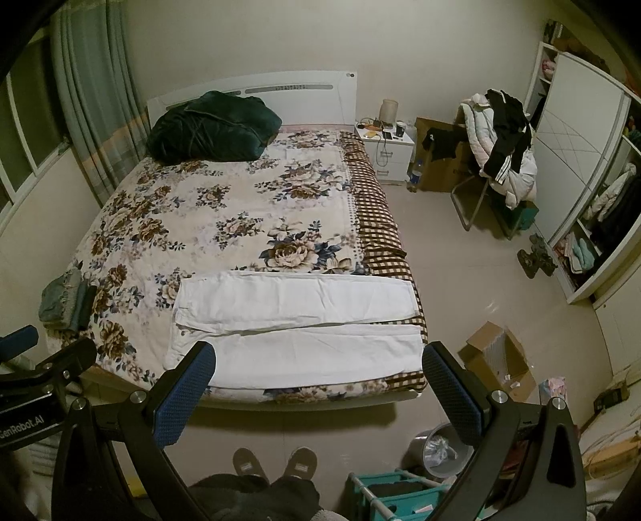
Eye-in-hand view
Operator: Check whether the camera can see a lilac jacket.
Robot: Nope
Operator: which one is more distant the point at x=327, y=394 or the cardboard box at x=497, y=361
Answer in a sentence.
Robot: Of the two, the point at x=327, y=394 and the cardboard box at x=497, y=361, the farther is the cardboard box at x=497, y=361.
